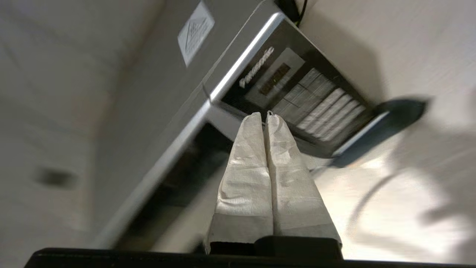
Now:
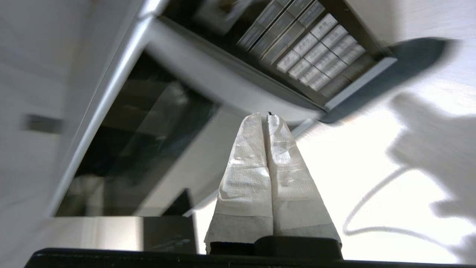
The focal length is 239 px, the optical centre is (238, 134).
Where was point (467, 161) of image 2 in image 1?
[461, 195]
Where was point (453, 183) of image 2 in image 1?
[455, 215]
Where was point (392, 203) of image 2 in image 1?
[406, 237]
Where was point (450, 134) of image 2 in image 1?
[443, 172]
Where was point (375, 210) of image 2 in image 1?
[393, 244]
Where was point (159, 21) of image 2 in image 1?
[218, 105]
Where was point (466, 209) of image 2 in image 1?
[471, 237]
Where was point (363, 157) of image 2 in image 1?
[373, 197]
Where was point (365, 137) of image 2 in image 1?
[372, 179]
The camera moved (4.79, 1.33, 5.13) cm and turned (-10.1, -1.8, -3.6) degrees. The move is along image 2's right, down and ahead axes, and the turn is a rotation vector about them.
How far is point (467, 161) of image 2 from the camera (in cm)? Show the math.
In image 1: (461, 195)
Lens distortion: too large to triangulate
Depth ≈ 23.5 cm
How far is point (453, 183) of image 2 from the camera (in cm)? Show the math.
In image 1: (455, 215)
Lens distortion: small
Without the rotation = (455, 215) rotated by (10.1, 1.8, 3.6) degrees = (454, 185)
Parallax in y = 185 − 183 = 2 px, too small to triangulate
Depth ≈ 24.0 cm
